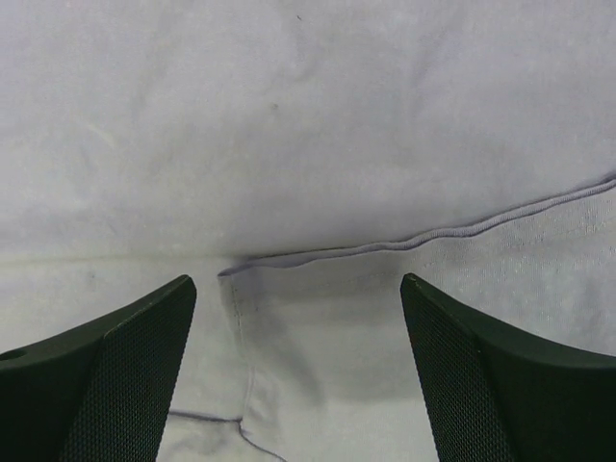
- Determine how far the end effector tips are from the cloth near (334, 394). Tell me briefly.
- It measures 7.2cm.
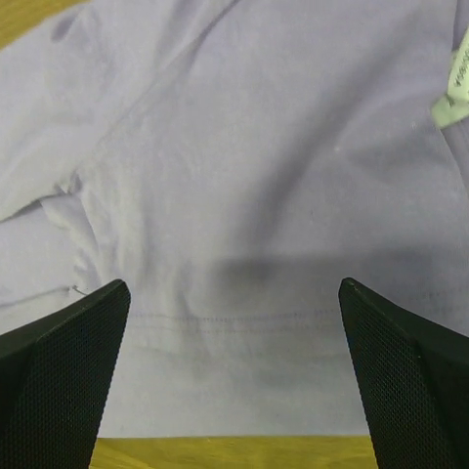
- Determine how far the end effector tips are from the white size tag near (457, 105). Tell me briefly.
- It measures 11.4cm.
